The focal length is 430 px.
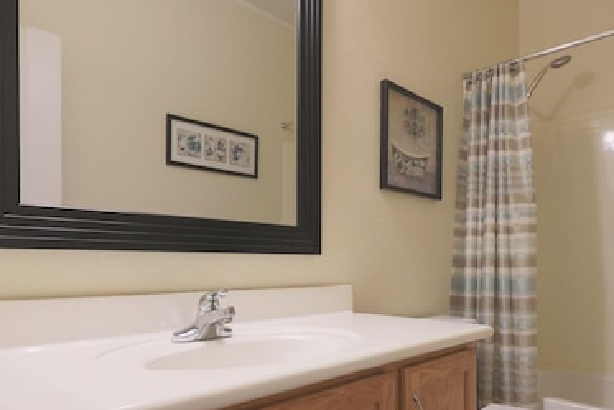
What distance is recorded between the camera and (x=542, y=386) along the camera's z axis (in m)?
2.24

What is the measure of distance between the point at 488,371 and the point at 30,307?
1.70m

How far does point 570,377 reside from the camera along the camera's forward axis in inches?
84.2

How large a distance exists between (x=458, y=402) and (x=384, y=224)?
2.63 feet

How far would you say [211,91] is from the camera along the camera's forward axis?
1284 millimetres

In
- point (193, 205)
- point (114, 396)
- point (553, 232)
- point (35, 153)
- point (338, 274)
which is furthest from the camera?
point (553, 232)

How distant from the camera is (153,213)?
111 cm

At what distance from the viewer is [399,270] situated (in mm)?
1729

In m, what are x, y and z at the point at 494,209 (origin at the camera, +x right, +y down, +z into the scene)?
(0.87, 0.03, 1.89)

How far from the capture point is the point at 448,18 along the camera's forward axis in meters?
2.13

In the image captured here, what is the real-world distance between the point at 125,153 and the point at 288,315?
1.97 ft

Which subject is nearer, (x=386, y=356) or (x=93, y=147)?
(x=386, y=356)

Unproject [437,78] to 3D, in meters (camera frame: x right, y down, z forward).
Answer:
(0.62, -0.57, 2.03)

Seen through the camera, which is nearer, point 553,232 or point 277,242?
point 277,242

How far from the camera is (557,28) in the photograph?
8.29 ft

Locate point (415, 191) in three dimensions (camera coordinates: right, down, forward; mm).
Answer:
(475, -48, 1813)

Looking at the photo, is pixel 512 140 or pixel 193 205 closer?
pixel 193 205

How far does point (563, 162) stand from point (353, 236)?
5.36 feet

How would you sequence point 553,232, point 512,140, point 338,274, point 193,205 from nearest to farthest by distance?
point 193,205 < point 338,274 < point 512,140 < point 553,232

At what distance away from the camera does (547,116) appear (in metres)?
2.51

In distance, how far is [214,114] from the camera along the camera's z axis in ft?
4.17

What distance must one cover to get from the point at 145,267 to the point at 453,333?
770 mm

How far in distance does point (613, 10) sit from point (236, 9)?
216cm
